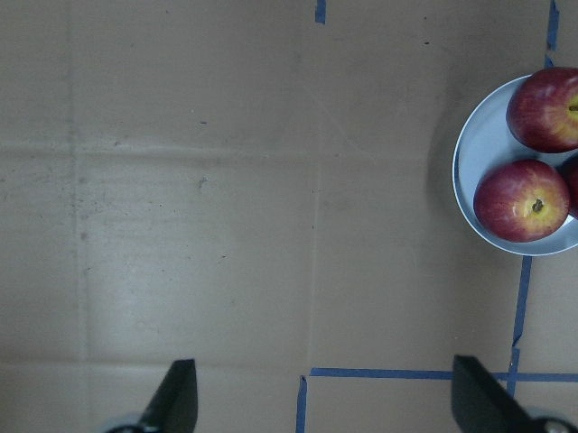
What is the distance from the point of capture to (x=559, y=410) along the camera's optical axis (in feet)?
1.57

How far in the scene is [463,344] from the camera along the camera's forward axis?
0.47 metres

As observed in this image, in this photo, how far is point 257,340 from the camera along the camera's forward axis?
0.46m

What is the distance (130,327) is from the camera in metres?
0.46

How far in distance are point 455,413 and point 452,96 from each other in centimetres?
35.7

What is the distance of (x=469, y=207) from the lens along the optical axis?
430mm

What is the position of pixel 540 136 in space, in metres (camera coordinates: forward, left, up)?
(0.378, -0.223, 0.070)

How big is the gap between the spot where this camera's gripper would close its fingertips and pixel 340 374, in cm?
33.2

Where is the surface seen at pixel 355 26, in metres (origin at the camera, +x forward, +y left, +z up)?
(0.417, -0.061, 0.187)

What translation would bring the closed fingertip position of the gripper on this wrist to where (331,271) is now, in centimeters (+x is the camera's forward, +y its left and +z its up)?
(29.1, -3.0, -0.3)

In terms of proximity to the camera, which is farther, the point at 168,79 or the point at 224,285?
the point at 224,285

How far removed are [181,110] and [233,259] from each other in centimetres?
16.3

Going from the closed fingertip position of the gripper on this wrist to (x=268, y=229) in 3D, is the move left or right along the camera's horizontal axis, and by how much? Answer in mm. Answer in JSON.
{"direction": "left", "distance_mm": 38}

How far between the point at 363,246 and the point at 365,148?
104mm

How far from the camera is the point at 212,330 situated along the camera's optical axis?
1.500ft

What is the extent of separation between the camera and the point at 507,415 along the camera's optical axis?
0.11 meters

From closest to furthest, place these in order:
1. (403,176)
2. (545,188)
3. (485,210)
(545,188), (485,210), (403,176)

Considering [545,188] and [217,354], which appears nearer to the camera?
[545,188]

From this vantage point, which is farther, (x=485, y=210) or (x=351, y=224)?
(x=351, y=224)

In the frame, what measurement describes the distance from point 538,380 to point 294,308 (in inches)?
11.47

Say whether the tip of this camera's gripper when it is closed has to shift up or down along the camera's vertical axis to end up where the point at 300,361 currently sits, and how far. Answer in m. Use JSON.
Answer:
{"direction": "down", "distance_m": 0.104}

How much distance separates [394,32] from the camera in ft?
1.37

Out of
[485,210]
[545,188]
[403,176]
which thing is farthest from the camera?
[403,176]

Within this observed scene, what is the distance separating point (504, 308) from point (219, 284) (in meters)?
0.31

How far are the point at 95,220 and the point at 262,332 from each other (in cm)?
21.4

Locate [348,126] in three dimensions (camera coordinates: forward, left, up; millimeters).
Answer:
(430, -55, 90)

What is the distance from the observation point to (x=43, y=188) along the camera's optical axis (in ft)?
1.42
